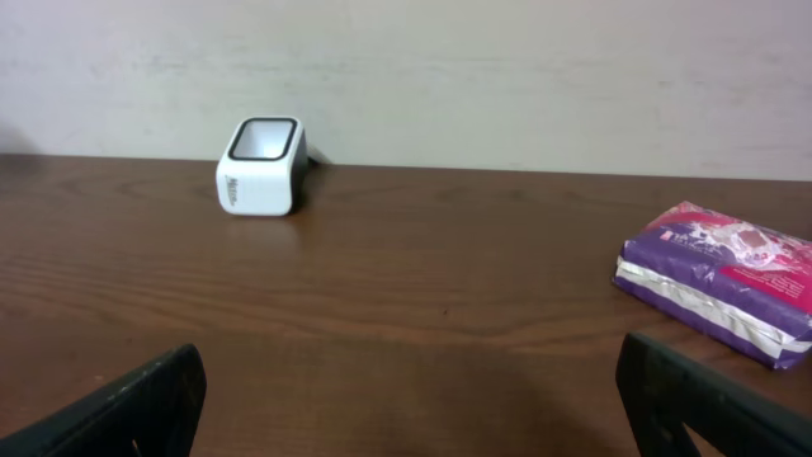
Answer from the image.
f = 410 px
The lateral offset of the purple-and-red package at pixel column 717, row 271 from the gripper fingertips is 239 millimeters right.
In camera coordinates, the purple-and-red package at pixel column 717, row 271 has a depth of 311 millimeters.
